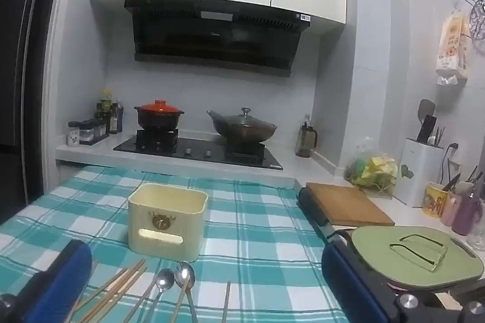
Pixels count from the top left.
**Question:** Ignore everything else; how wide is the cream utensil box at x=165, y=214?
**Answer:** 16.1 centimeters

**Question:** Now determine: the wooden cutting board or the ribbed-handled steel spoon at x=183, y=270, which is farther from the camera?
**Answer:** The wooden cutting board

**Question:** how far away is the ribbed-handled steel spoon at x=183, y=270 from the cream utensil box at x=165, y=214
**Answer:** 11.7 centimeters

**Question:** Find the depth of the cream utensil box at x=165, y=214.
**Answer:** 54.9 centimeters

